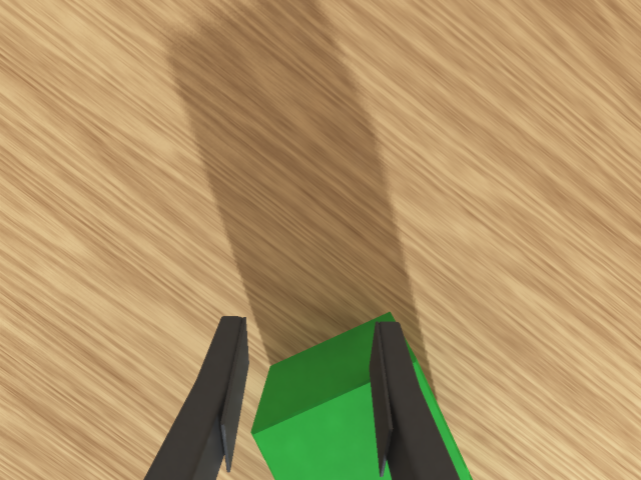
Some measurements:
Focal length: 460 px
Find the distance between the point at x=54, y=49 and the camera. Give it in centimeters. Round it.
18 centimeters
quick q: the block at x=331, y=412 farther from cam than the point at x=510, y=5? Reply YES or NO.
NO
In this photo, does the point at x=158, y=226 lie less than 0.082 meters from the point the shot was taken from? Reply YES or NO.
NO
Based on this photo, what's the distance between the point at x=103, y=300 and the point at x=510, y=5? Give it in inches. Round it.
8 inches
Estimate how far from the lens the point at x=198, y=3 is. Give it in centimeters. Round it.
18 centimeters
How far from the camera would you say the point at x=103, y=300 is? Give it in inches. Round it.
8 inches
